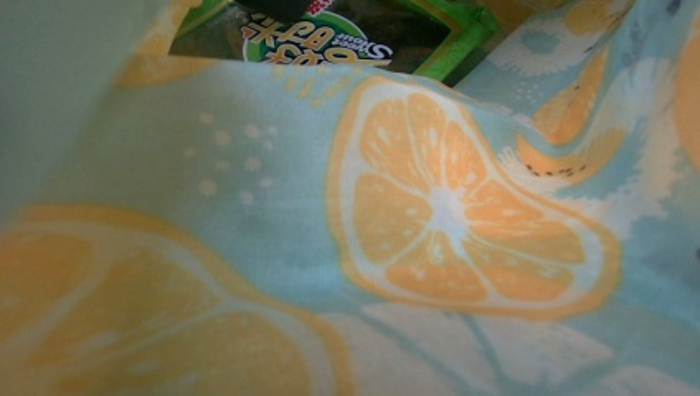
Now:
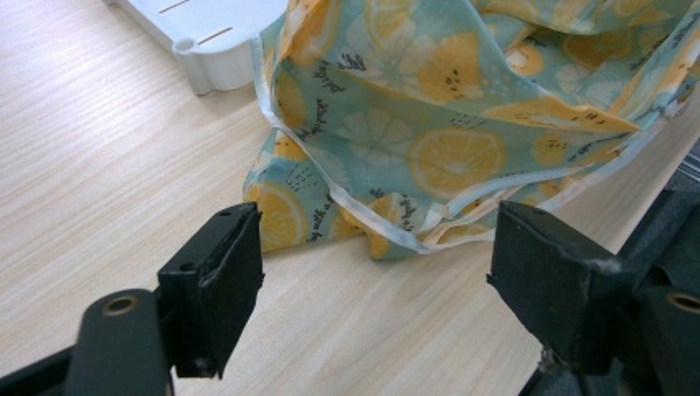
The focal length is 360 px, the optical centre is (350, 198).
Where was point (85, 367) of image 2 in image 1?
on the gripper
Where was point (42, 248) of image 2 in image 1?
out of view
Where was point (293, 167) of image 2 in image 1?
out of view
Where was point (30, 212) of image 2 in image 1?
out of view
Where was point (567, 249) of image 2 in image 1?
on the gripper
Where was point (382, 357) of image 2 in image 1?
out of view
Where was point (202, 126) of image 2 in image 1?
out of view
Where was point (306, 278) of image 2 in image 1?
out of view
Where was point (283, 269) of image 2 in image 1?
out of view
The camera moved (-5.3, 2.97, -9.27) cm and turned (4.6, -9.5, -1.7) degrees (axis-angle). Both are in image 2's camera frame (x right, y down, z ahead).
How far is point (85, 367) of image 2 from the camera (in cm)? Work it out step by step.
Same point in image 1: it moves with the camera, so can't triangulate
Estimated depth ≈ 5.2 cm
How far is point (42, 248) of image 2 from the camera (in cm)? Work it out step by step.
Same point in image 1: out of view, so can't triangulate
Estimated depth ≈ 19.3 cm
